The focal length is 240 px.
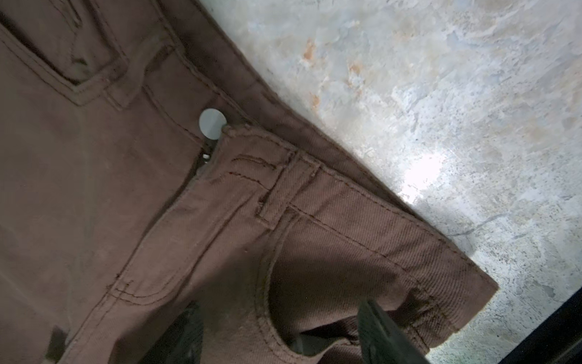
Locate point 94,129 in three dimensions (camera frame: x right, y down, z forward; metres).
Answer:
(-0.132, -0.033, 0.156)

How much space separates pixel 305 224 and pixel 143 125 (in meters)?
0.121

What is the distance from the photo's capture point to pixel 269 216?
0.156 m

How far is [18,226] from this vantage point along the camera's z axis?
18.1 cm

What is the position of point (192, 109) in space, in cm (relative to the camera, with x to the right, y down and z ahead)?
(-6.1, -4.2, 14.6)

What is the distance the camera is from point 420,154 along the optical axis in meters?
0.147

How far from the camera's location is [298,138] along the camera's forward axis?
147 mm

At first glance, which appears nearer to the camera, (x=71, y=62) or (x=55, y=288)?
(x=71, y=62)

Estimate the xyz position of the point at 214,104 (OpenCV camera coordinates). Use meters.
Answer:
(-0.047, -0.044, 0.144)

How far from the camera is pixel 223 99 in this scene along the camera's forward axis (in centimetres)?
14.3

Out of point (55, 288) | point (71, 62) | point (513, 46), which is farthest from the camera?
point (55, 288)

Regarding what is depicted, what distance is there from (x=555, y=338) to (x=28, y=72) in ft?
1.256

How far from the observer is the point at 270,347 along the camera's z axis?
6.14 inches

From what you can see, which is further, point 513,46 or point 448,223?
point 448,223

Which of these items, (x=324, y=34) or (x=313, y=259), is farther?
(x=313, y=259)

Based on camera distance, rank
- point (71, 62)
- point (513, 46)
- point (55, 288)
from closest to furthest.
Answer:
point (513, 46) → point (71, 62) → point (55, 288)

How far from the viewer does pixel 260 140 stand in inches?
5.53

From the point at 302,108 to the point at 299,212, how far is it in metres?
0.060

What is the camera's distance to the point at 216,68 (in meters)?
0.141

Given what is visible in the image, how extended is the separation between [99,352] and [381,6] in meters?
0.306

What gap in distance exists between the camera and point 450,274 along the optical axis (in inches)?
6.03

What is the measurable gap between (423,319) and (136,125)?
0.215m

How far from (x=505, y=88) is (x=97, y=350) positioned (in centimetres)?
32.8
